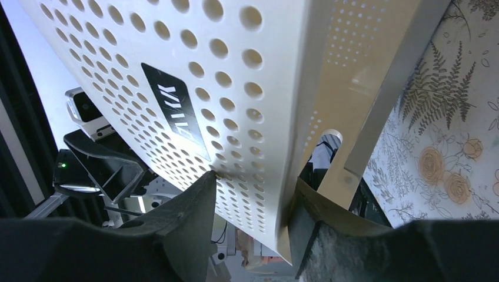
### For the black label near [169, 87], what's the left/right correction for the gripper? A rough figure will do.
3 centimeters to the left

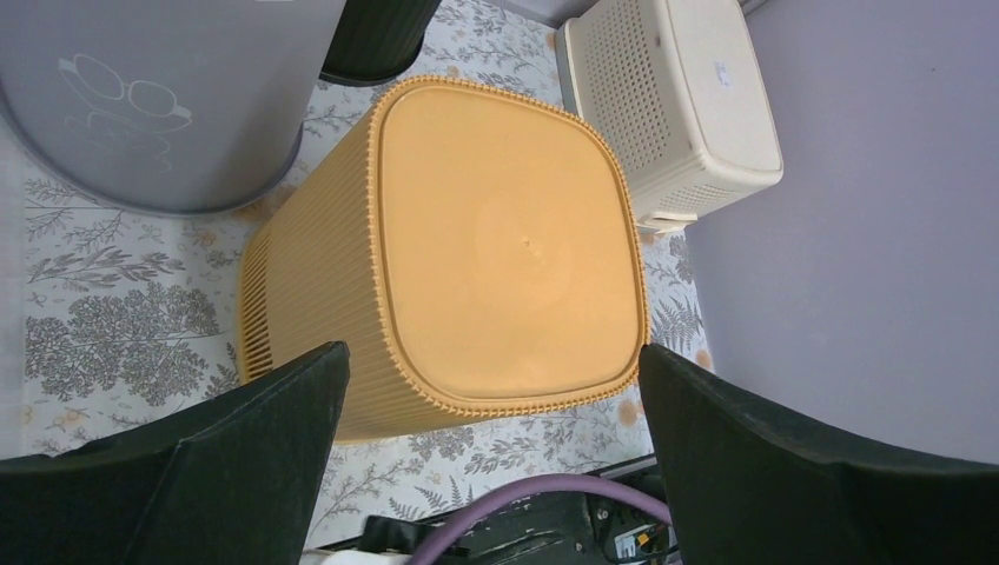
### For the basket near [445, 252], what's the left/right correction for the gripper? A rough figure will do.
3 centimeters to the left

